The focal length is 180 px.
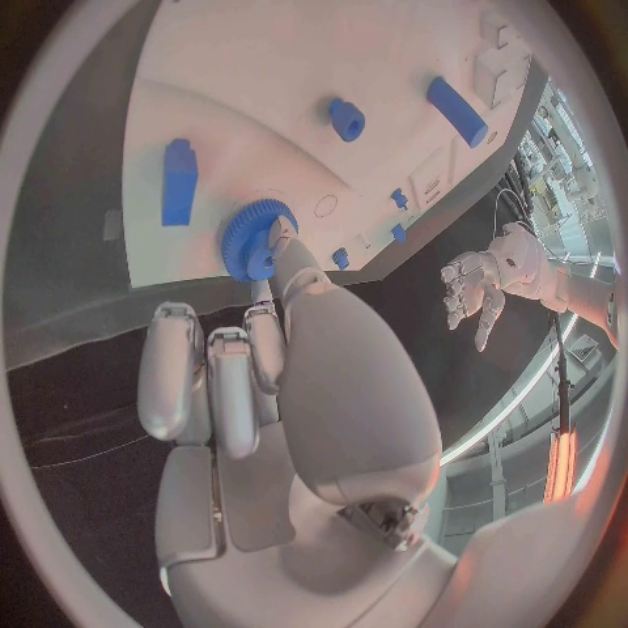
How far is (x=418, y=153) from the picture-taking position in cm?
12.4

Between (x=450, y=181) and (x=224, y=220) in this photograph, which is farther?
(x=450, y=181)

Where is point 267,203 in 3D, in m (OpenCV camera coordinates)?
(-0.026, -0.056, 0.102)

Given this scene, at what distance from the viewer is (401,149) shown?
99mm

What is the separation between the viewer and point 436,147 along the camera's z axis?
12.2 centimetres

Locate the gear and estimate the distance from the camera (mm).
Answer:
(253, 240), 108 mm

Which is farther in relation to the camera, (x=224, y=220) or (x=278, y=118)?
(x=224, y=220)

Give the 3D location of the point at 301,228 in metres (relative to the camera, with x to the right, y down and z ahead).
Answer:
(-0.006, -0.061, 0.151)

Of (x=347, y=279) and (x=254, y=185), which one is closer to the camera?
(x=254, y=185)

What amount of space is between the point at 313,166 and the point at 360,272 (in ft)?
1.068

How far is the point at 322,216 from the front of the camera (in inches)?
5.94

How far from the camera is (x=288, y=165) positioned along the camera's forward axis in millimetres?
89

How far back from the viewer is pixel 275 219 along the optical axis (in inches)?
4.25

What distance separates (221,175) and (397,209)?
0.743ft

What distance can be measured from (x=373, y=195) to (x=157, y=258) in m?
0.192

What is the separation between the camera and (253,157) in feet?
0.244

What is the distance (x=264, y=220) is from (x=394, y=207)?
18.6 cm

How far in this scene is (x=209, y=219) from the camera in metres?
0.091
